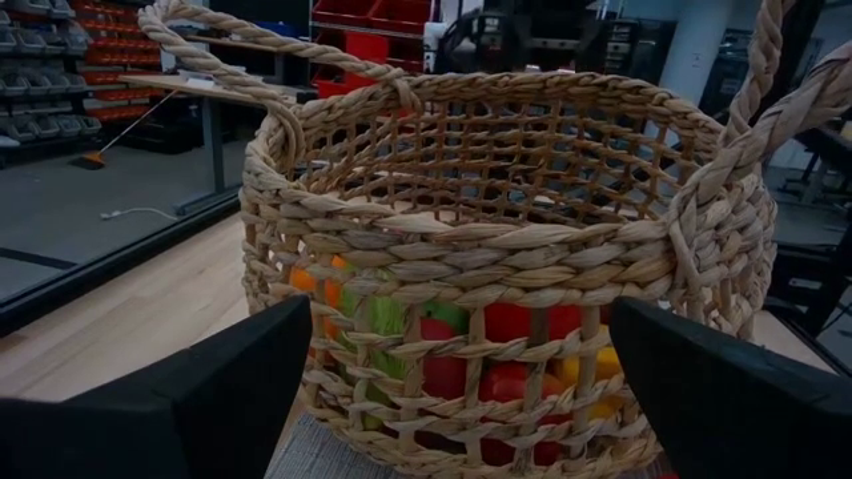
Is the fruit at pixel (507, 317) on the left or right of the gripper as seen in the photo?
right

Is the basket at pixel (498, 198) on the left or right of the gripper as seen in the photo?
right

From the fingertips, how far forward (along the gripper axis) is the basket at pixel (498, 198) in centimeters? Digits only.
28.7

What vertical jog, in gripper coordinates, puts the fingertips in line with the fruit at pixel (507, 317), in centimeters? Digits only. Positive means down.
2.9

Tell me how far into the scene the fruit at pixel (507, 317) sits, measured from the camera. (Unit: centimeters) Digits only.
16.8

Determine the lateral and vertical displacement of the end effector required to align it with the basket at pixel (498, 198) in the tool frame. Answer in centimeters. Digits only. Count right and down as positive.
5.1, 4.0

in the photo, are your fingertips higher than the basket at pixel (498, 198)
no

